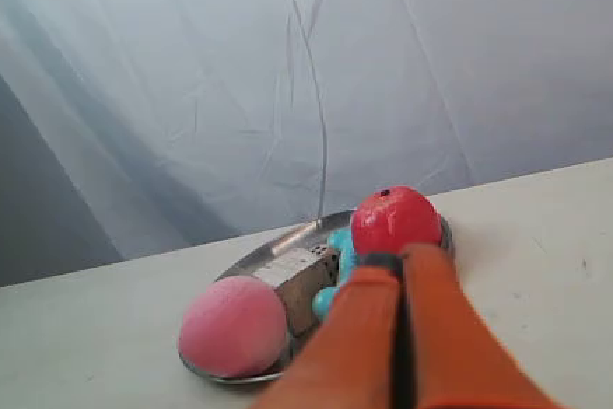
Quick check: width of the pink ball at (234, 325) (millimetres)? 78mm
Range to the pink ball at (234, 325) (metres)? 0.525m
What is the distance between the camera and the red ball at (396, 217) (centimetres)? 58.7cm
